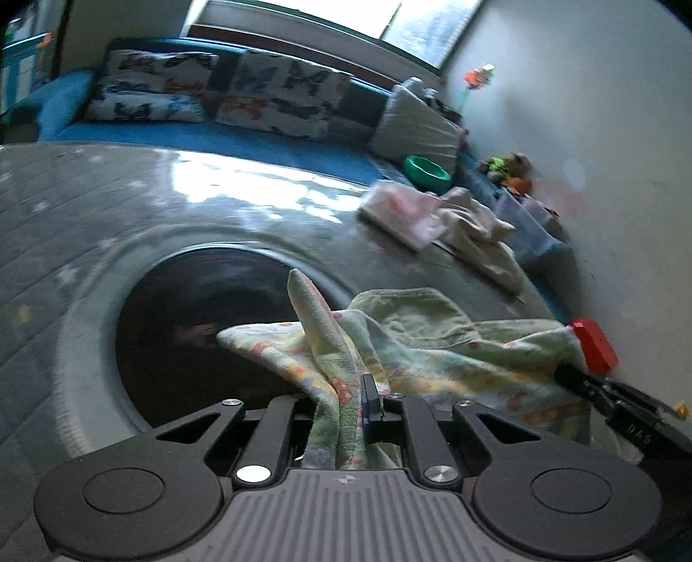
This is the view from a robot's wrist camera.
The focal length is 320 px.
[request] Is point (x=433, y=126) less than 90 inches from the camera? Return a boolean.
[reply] true
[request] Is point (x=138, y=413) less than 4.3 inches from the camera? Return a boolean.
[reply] false
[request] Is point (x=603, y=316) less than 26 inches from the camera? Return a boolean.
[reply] false
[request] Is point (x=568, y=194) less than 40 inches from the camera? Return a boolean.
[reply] false
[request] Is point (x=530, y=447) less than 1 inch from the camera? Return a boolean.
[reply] false
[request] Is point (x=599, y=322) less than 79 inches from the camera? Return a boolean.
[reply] true
